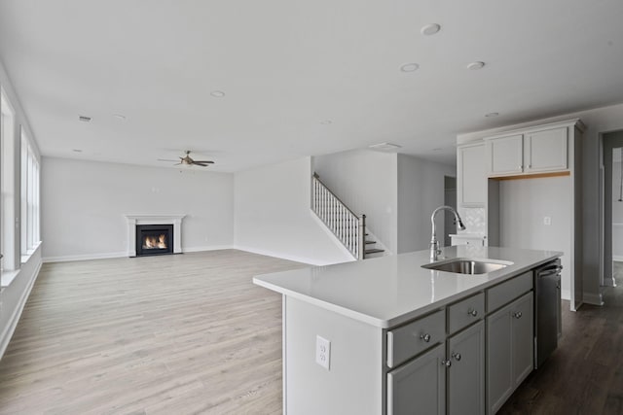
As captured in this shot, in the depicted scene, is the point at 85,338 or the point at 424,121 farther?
the point at 424,121

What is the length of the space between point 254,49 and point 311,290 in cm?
201

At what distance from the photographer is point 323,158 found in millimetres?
8789

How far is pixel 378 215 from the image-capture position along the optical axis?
296 inches

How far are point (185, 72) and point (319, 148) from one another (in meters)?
3.77

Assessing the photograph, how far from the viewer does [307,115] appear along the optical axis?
4344mm

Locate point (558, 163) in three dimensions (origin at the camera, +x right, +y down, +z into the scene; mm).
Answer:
(3080, -547, 4020)

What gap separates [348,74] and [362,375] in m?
2.61

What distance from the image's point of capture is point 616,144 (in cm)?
498

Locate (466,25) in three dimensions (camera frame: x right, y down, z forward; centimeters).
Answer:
(107, -126, 223)

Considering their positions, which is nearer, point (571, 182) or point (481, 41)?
point (481, 41)

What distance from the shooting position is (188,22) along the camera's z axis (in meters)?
2.22

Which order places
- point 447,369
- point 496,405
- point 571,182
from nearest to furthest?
point 447,369, point 496,405, point 571,182

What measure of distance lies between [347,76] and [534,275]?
230cm

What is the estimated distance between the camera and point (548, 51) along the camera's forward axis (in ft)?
8.40

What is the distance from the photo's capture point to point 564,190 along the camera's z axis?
14.7 ft

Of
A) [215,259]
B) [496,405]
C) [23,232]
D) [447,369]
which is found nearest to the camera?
[447,369]

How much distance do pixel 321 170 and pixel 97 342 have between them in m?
6.67

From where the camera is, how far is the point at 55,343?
120 inches

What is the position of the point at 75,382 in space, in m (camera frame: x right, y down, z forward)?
(-1.72, 1.28, 2.35)

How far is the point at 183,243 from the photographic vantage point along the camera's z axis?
32.3 ft

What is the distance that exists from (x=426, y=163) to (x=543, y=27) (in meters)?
5.78

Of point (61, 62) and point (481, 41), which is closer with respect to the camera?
point (481, 41)
